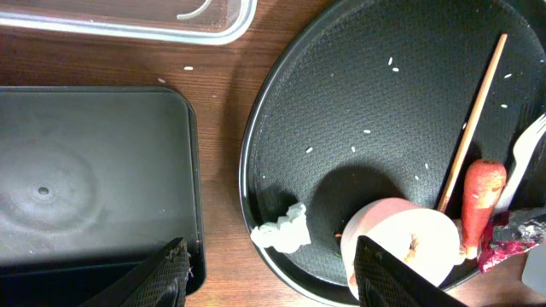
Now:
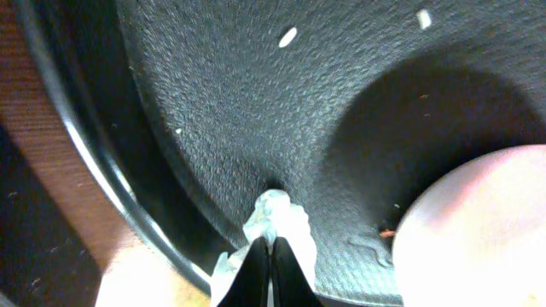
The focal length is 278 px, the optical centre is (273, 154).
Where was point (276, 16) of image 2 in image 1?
[306, 143]
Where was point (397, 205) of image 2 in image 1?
[342, 221]
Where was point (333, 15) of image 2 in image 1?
[324, 144]
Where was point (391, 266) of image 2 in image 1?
[340, 256]
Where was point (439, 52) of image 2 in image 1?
[358, 160]
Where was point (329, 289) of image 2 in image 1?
[308, 267]
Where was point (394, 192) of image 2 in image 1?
[341, 214]
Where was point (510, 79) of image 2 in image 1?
[383, 172]
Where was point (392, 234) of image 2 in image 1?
[340, 236]
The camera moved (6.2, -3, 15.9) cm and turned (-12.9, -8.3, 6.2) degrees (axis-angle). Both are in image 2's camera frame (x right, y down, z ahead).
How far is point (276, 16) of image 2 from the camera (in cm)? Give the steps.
Match in image 1: (306, 143)
Lens distortion: small
Corrected for the turn = (306, 143) rotated by (12.9, 8.3, -6.2) degrees = (345, 71)
Disparity in x = 345 − 276 = 69 px
Pixels from centre = 345 − 273 = 72 px
Depth = (focal length × move right − pixels from centre × move ahead) / disparity = (278 × 6.2 − 72 × 15.9) / 69 = (1723.6 − 1144.8) / 69 = 578.8 / 69 = 8.4 cm
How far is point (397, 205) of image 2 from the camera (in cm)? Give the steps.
Match in image 1: (342, 221)
Lens distortion: small
Corrected for the turn = (342, 221) rotated by (12.9, 8.3, -6.2) degrees = (388, 149)
Disparity in y = 149 − 205 = -56 px
Pixels from centre = 149 − 154 = -5 px
Depth = (focal length × move down − pixels from centre × move ahead) / disparity = (278 × (-3) − (-5) × 15.9) / (-56) = (-834 − (-79.5)) / (-56) = -754.5 / (-56) = 13.5 cm
